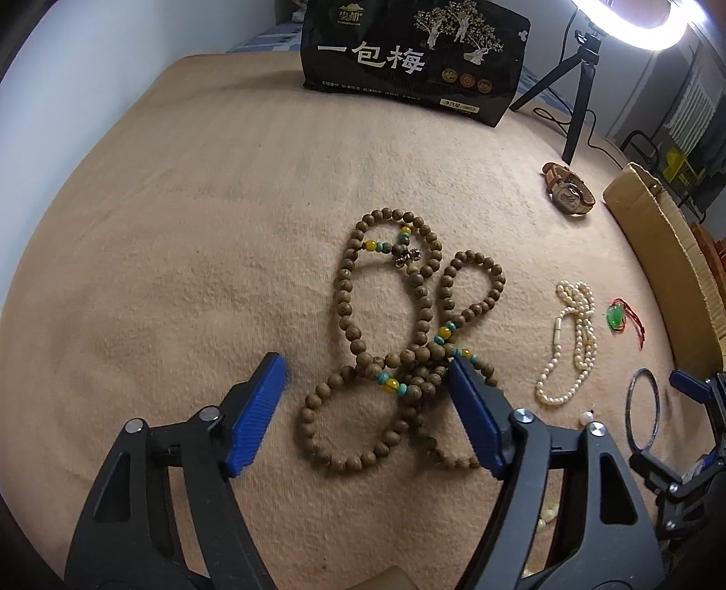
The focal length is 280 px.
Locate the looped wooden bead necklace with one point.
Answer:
(399, 345)

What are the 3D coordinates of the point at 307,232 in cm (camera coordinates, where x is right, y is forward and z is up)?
(-3.0, 14.6, 2.9)

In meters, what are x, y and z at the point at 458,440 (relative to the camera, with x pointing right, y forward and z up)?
(0.042, 0.105, -0.068)

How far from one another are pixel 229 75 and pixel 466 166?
321 mm

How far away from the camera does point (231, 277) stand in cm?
12.7

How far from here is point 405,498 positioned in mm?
91

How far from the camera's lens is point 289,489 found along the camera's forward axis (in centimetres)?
8.7

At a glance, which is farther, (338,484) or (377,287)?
(377,287)

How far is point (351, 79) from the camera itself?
234 millimetres

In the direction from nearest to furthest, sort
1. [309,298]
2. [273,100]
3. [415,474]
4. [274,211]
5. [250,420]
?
1. [250,420]
2. [415,474]
3. [309,298]
4. [274,211]
5. [273,100]

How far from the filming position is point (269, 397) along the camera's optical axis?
91mm

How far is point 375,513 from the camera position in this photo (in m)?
0.086

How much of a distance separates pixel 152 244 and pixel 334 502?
0.536 ft

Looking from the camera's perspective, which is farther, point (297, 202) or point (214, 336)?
point (297, 202)

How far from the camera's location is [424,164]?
191mm

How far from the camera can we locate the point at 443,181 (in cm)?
18.4

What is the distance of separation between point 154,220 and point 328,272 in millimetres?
119

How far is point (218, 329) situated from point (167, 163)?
15.2 cm
